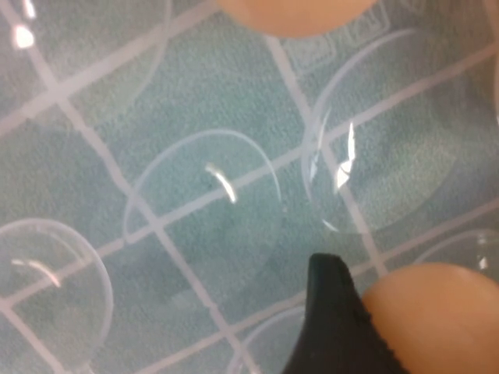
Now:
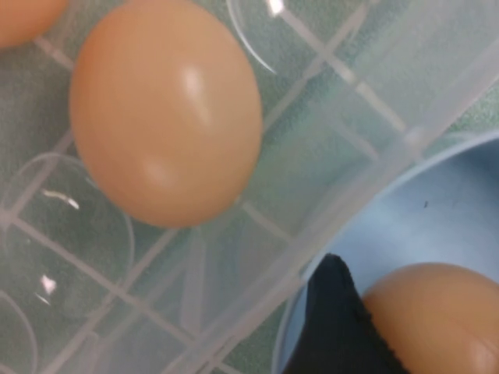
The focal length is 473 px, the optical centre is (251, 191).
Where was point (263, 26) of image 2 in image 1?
out of view
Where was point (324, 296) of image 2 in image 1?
on the gripper
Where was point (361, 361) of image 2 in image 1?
on the gripper
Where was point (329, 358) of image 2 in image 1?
on the gripper
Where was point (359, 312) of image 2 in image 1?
on the gripper
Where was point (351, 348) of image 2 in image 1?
on the gripper
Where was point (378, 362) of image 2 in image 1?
on the gripper
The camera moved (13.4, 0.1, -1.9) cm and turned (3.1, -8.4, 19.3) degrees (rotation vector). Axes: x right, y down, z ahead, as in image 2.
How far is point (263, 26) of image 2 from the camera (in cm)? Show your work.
In image 1: out of view, so can't triangulate
Depth ≈ 14.5 cm
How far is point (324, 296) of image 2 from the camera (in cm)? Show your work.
In image 1: it moves with the camera, so can't triangulate
Depth ≈ 9.2 cm
